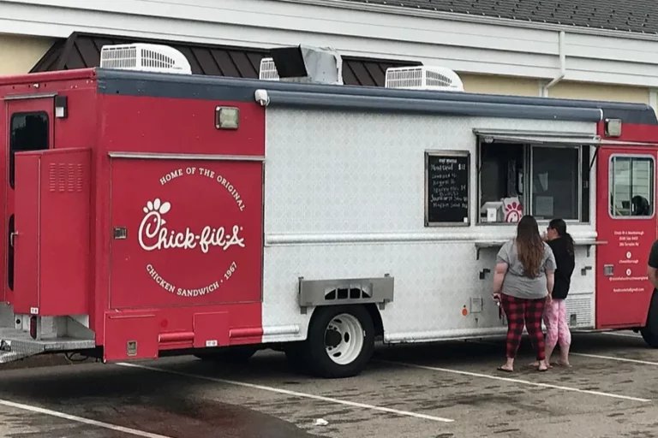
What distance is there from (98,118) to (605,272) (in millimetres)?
6057

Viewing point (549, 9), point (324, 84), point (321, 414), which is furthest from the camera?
point (549, 9)

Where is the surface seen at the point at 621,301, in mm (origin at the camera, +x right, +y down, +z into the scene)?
(3199, 904, 14055)

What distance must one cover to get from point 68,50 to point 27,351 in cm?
503

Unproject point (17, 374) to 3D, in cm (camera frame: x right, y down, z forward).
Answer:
(-303, 151, 1249)

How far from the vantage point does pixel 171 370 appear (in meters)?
12.8

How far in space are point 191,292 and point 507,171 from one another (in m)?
3.94

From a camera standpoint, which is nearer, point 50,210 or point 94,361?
point 50,210

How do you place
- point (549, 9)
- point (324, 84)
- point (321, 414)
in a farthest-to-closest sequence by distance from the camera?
point (549, 9)
point (324, 84)
point (321, 414)

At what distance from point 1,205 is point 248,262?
223 cm

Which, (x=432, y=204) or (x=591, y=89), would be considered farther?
(x=591, y=89)

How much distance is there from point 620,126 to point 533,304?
2613mm

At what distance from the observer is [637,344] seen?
1512 centimetres

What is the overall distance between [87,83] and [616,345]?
291 inches

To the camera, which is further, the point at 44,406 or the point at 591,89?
the point at 591,89

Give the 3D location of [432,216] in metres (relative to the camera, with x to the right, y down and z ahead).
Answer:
(1.02, -0.02, 12.70)

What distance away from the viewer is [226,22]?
1631 cm

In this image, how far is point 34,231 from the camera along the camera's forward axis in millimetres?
10578

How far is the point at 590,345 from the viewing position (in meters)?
15.0

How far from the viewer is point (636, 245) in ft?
46.5

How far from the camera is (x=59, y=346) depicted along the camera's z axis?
34.6ft

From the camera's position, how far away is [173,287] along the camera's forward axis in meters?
11.0

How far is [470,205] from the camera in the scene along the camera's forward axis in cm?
1293
